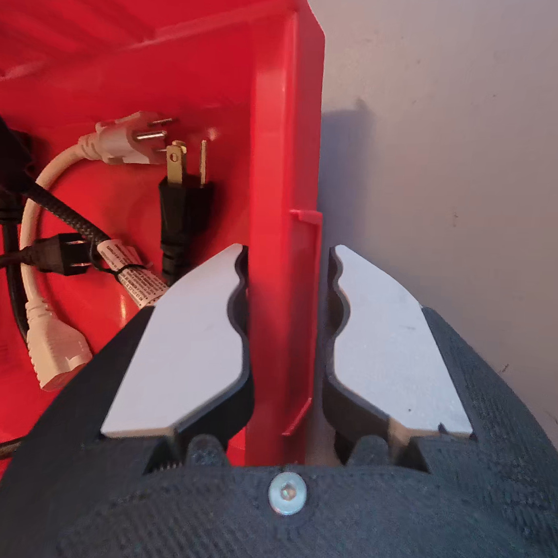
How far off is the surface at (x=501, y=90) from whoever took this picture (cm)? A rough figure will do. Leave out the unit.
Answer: 11
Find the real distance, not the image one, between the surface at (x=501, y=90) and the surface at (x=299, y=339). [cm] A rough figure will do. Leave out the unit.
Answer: 12
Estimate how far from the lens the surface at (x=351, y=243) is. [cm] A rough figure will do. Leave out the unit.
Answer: 14
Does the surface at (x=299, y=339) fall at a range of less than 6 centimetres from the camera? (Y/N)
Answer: N
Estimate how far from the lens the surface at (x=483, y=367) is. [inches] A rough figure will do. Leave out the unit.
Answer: 3
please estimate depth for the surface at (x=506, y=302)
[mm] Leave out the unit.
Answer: 121
